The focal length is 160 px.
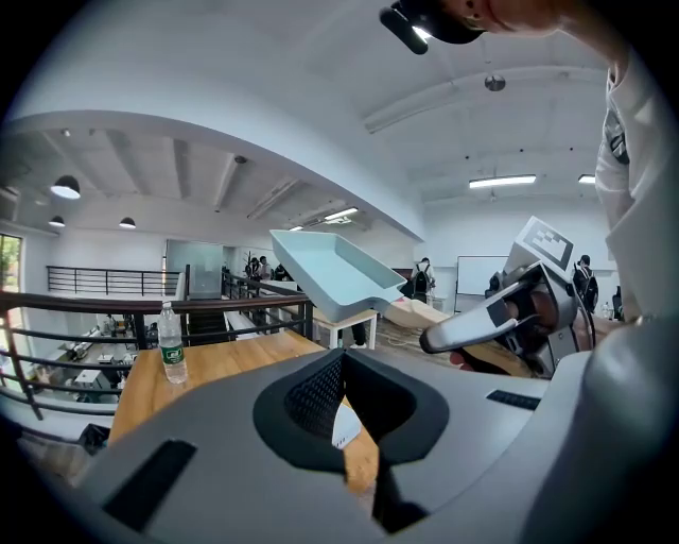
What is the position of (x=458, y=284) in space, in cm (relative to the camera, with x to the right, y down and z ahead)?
(279.5, 31.9, 326.9)

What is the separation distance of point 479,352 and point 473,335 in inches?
0.91

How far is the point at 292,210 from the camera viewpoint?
5.475m

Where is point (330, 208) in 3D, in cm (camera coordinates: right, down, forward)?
(-29.8, -196.6, 489.9)

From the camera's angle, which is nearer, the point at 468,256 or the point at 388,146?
the point at 388,146

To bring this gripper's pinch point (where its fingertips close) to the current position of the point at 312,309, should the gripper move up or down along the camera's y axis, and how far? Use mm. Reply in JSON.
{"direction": "down", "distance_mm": 302}

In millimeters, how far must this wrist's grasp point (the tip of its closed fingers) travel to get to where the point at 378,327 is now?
3615

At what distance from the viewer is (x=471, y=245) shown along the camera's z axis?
3.169 metres

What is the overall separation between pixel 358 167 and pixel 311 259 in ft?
6.704

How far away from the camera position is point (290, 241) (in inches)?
11.28

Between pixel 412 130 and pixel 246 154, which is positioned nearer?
pixel 246 154

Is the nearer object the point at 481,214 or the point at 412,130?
the point at 412,130

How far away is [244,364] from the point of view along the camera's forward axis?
2.089 ft

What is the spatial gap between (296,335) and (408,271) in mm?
4016

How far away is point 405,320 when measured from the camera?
15.8 centimetres

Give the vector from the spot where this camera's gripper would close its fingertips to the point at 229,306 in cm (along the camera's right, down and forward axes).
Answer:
(-73.0, 18.2, 81.1)

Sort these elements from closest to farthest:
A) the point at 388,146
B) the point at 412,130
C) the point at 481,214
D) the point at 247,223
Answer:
the point at 412,130 → the point at 388,146 → the point at 481,214 → the point at 247,223

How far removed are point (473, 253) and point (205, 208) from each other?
27.115ft

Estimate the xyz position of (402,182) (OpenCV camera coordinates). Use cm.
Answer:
(125.7, -177.5, 286.5)

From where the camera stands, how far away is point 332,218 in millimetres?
4583

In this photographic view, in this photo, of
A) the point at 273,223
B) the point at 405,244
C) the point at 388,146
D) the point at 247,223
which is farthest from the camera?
the point at 273,223

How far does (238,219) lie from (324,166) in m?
5.600

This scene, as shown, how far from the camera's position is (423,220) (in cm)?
378.0

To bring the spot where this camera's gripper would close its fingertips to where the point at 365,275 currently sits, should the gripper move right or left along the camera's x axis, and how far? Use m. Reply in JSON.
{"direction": "right", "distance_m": 0.042}

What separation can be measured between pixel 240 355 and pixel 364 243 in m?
5.046

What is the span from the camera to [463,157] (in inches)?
86.40

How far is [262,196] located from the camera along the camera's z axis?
446.9 cm
